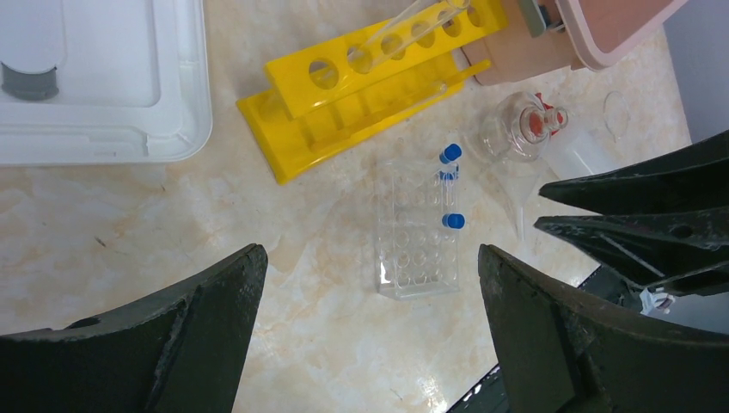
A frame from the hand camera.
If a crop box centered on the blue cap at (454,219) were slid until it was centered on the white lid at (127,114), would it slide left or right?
left
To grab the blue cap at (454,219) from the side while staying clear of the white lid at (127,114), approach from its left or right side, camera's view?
right
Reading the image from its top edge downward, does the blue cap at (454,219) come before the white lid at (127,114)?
no
